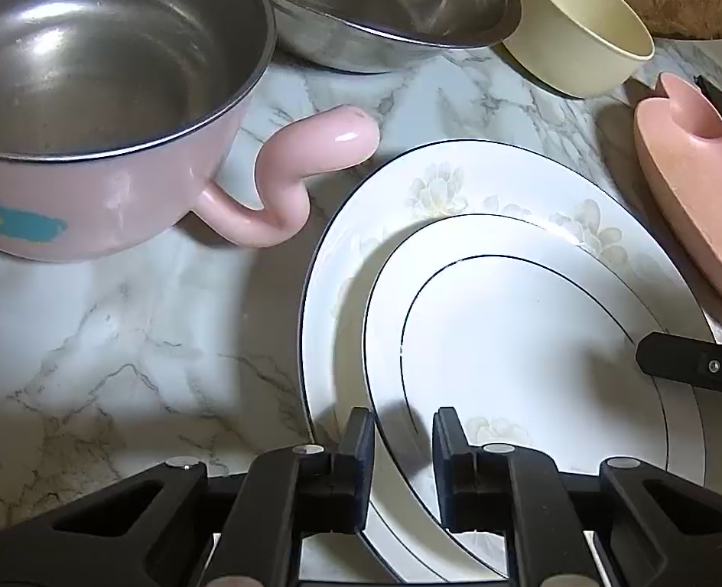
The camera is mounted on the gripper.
Tell me how far into the scene the point at (635, 433) sits, measured from the camera.

8.2 in

Tell me how far into the scene the point at (452, 280) sits, measured from the camera.

8.2 in

Tell me how far into the scene the point at (622, 343) sits, measured from the camera.

9.2 in

